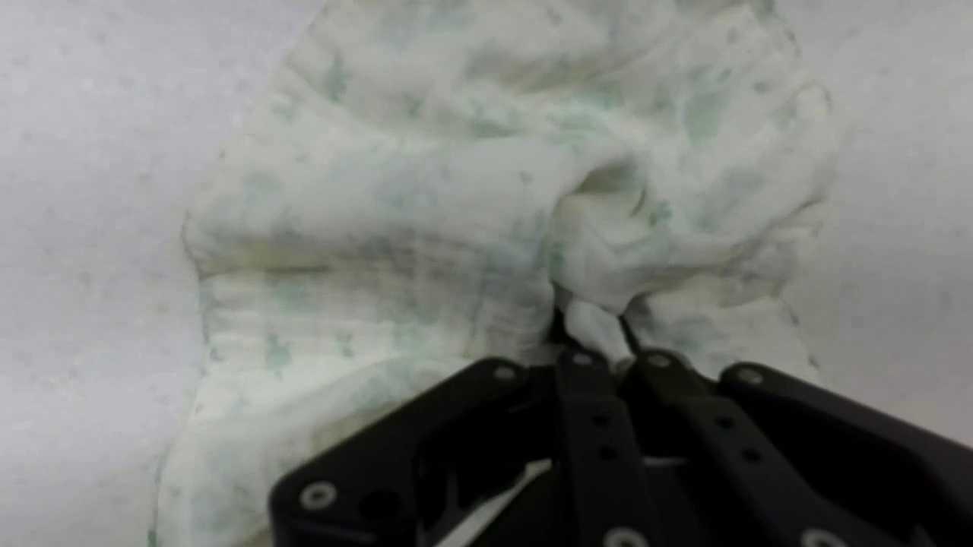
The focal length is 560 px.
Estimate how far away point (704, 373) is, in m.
0.15
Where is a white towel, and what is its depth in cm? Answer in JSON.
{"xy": [381, 213], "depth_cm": 14.1}
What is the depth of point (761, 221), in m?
0.15
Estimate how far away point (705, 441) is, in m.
0.09
